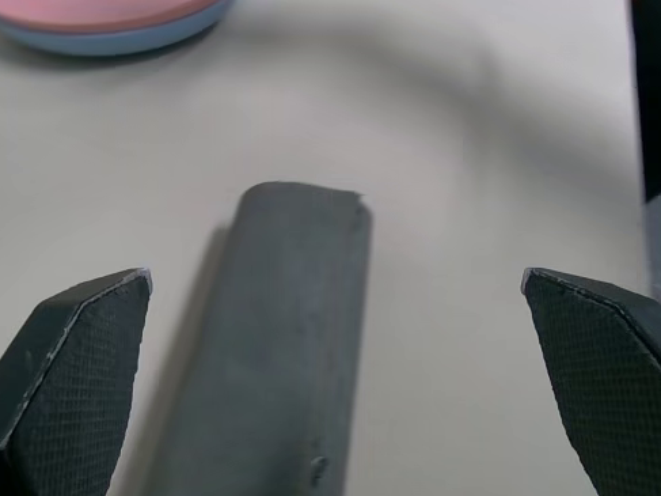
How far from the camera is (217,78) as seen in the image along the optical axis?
1.042ft

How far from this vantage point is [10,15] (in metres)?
0.30

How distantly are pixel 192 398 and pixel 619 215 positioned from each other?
21.7 cm

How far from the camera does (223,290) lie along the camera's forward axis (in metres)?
0.19

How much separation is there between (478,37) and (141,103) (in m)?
0.22

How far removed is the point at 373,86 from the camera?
0.32m

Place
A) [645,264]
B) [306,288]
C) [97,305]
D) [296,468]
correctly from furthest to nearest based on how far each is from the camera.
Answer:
[645,264] > [306,288] > [296,468] > [97,305]

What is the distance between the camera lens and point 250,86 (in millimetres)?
314

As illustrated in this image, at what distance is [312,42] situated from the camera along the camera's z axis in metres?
0.35

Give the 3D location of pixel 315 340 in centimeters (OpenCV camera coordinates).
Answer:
(-0.5, 2.9, 17.3)

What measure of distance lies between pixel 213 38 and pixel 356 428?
0.27 meters

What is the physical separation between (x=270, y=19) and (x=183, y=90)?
3.72 inches

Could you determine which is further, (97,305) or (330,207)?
(330,207)

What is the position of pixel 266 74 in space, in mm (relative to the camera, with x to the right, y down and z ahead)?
(-39, -105, 322)

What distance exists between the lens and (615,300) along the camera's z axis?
8.0 centimetres

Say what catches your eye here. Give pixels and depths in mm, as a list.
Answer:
- light blue plate [114, 38]: 304 mm

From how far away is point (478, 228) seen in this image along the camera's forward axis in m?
0.25

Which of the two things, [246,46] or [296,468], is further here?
[246,46]
